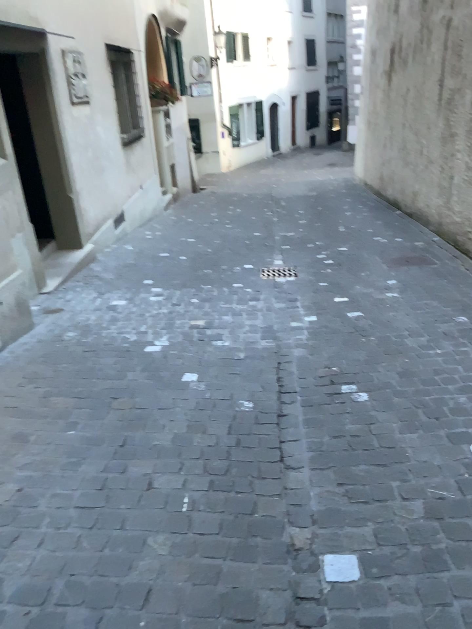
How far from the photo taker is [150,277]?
482 centimetres

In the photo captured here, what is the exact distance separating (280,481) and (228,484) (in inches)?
7.9

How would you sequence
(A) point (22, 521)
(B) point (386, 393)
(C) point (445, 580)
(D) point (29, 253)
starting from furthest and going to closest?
(D) point (29, 253) → (B) point (386, 393) → (A) point (22, 521) → (C) point (445, 580)

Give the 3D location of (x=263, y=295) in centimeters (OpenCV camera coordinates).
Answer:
(23, -11, 433)

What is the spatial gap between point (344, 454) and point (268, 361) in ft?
3.46

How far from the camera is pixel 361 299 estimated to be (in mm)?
4184

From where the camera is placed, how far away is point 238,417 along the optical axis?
8.30ft

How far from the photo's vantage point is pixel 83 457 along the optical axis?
220cm

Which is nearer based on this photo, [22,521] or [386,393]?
[22,521]

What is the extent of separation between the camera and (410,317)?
3777 millimetres

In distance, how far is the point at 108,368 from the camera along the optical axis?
308 cm

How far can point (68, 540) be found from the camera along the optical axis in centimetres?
174

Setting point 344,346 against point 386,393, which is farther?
point 344,346

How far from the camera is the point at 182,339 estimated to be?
354 cm

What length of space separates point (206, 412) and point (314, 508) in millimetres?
858

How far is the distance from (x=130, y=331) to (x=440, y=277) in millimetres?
2926

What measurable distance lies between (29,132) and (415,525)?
4634 millimetres

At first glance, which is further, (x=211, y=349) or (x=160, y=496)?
(x=211, y=349)

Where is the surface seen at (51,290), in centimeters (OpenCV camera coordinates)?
(-161, -16, 460)

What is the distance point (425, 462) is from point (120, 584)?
1.23 metres

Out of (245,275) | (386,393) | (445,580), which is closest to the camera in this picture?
(445,580)

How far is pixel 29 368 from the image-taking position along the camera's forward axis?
10.3ft

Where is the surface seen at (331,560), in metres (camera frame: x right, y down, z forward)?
(0.30, 0.79, 1.63)
